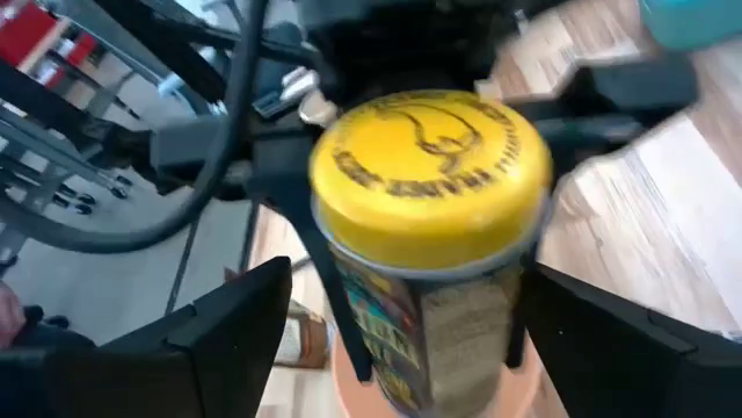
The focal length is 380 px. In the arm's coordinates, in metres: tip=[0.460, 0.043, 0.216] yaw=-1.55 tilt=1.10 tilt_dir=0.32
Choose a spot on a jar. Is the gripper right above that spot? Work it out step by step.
Jar: at (431, 232)
Where the gripper would land: (407, 274)
Gap right in the image ≈ 0.023 m
Gap up in the image ≈ -0.015 m, ignoring height (the point only appears above the landing spot because of the viewpoint)
Image right, in the arm's axes = (cos(yaw), sin(yaw)) = (cos(-1.55), sin(-1.55)) = (0.021, -1.000)
Image up, in the arm's axes = (-sin(yaw), cos(yaw)) = (1.000, 0.021)
Move = gap right × image right + gap up × image up = 0.023 × (0.021, -1.000) + (-0.015) × (1.000, 0.021) = (-0.015, -0.023) m
New position = tip + move = (0.460, 0.043) + (-0.015, -0.023) = (0.445, 0.020) m
Distance to move = √((-0.015)² + (-0.023)²) = 0.027 m
Lined up (within 0.02 m)? 0.027 ≥ 0.02, so no
